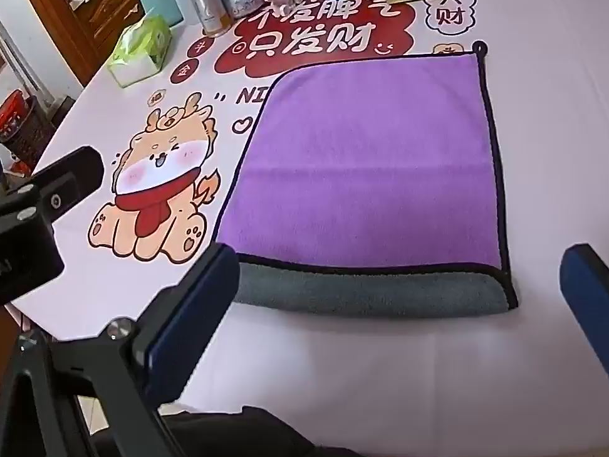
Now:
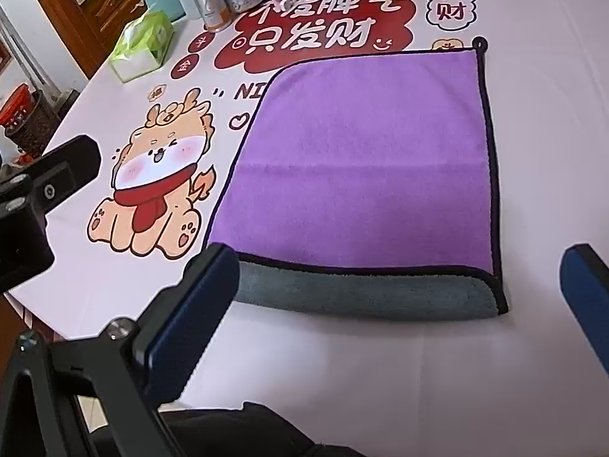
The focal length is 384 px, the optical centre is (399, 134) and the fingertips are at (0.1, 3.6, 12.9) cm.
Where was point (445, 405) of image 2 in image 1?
[457, 402]
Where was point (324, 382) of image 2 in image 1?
[334, 382]
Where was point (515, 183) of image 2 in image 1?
[519, 182]
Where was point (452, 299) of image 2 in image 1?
[462, 296]
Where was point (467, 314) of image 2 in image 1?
[477, 310]
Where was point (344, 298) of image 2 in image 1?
[354, 297]
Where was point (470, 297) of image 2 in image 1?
[480, 293]
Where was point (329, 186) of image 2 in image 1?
[336, 188]
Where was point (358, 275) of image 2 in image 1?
[368, 275]
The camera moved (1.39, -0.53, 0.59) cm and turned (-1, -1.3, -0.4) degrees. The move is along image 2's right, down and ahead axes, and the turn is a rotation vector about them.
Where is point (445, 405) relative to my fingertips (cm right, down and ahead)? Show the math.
Same point in image 1: (457, 402)
Lens distortion: too large to triangulate
Depth ≈ 24.1 cm
Right of the camera ≈ 3.6 cm
Down from the camera ≈ 20.9 cm
From the fingertips = (right, down, depth) − fingertips = (3.6, 20.9, 24.1) − (0.1, 3.6, 12.9) = (3.5, 17.3, 11.2) cm
Would the fingertips close on that exact spot? no
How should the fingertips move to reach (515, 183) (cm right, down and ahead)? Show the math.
Same point in image 1: (519, 182)
Lens distortion: small
With the camera's turn undone = (519, 182) rotated by (1, 1.3, 0.4) degrees = (528, 176)
Disparity in x = 528 − 515 = 13 px
Pixels from centre = 528 − 399 = 129 px
Depth = (focal length × move right − pixels from centre × move ahead) ÷ disparity = (384 × 1.39 − 129 × 0.59) ÷ 13 = (533.76 − 76.11) ÷ 13 = 457.65 ÷ 13 = 35.2 cm
Right of the camera ≈ 11.0 cm
Down from the camera ≈ 4.7 cm
From the fingertips = (right, down, depth) − fingertips = (11.0, 4.7, 35.2) − (0.1, 3.6, 12.9) = (10.9, 1.1, 22.3) cm
Would the fingertips close on that exact spot? no
